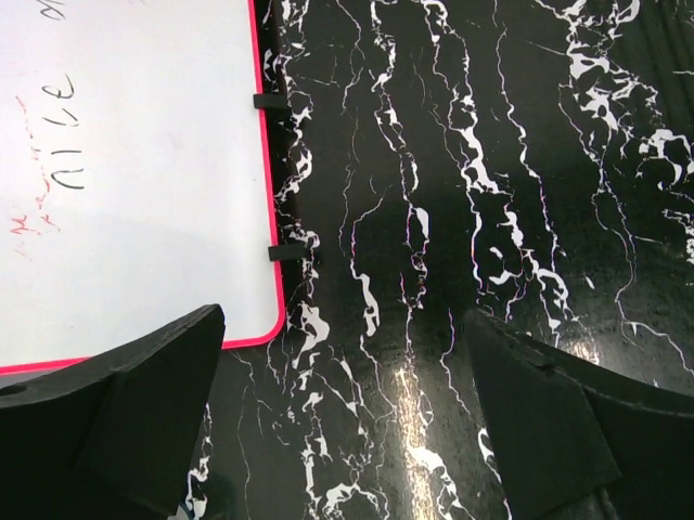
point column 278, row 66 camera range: 0.42 m
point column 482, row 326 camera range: 0.13 m
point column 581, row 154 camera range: 0.32 m
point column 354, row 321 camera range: 0.36 m
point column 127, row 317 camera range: 0.31 m
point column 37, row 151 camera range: 0.32 m
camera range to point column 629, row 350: 0.29 m
